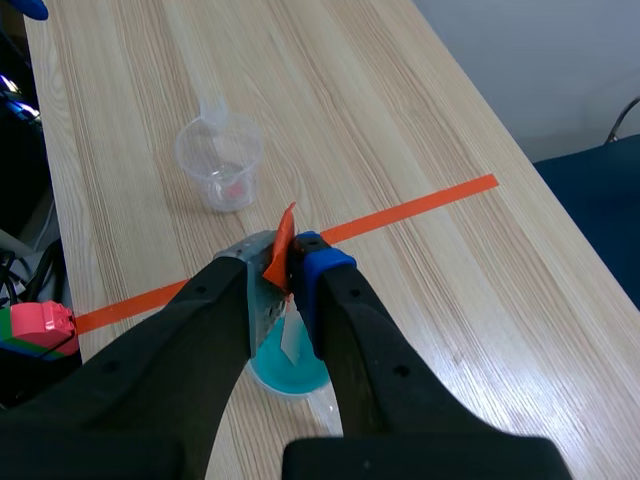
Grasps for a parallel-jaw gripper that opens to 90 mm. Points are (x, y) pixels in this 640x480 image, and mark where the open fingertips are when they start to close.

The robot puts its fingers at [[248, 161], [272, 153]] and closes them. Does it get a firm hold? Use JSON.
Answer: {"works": true}

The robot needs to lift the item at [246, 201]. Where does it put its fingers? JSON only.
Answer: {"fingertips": [[232, 170], [266, 198]]}

